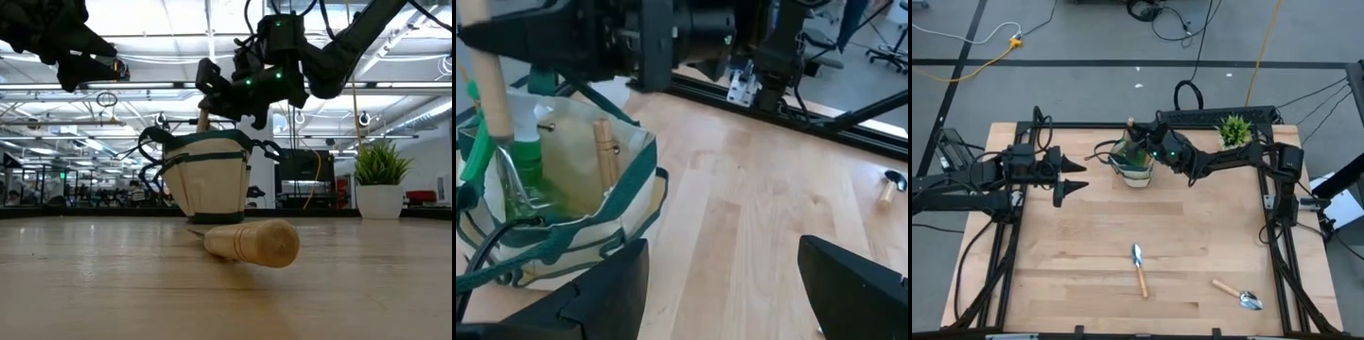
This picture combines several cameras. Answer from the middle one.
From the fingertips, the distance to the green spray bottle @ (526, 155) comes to 23.6 cm.
